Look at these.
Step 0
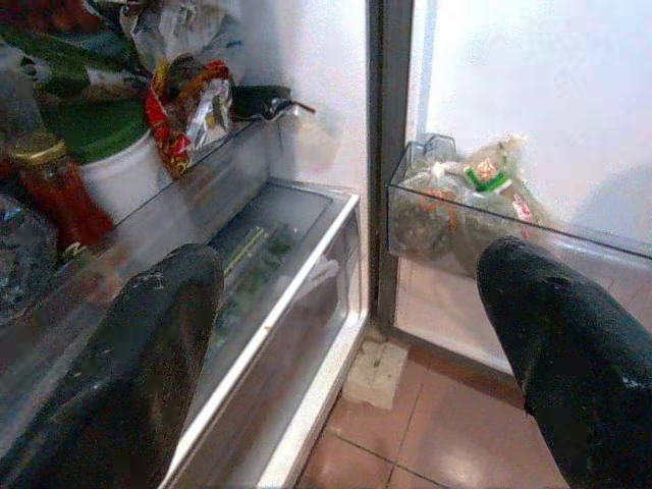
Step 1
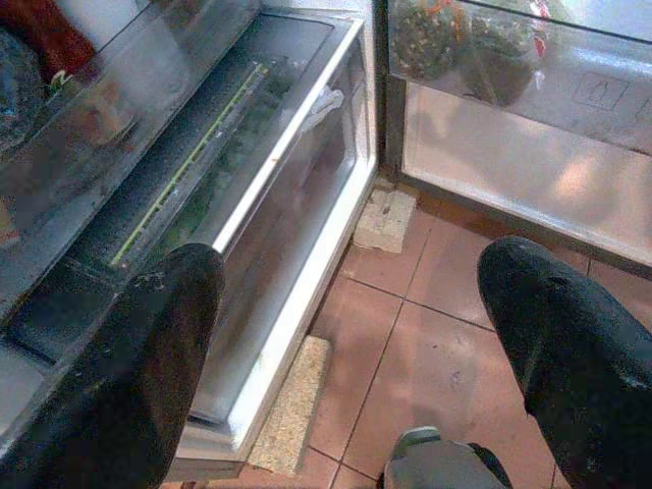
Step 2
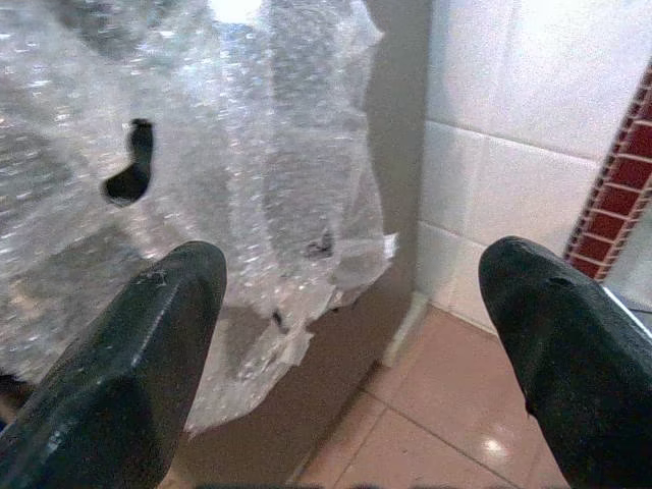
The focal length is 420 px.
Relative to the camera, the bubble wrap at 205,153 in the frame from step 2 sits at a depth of 21.2 centimetres.
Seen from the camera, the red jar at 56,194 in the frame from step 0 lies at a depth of 32.9 centimetres.
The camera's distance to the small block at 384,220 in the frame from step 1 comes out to 74.9 centimetres.
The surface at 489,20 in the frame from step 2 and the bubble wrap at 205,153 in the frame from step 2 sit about 55.6 centimetres from each other.
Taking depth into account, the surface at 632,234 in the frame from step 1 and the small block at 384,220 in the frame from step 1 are 36.5 centimetres apart.
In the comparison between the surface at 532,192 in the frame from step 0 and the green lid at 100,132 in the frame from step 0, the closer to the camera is the green lid at 100,132 in the frame from step 0.
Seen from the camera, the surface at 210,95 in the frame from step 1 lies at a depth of 45.3 centimetres.
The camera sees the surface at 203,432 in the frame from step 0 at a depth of 36.7 centimetres.
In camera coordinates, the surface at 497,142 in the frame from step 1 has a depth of 56.5 centimetres.
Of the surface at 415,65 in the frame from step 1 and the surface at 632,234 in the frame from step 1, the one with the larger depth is the surface at 632,234 in the frame from step 1.
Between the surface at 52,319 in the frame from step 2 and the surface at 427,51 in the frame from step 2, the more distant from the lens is the surface at 427,51 in the frame from step 2.
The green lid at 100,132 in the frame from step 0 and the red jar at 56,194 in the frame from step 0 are 6.7 centimetres apart.
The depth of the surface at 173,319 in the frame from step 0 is 6.8 centimetres.
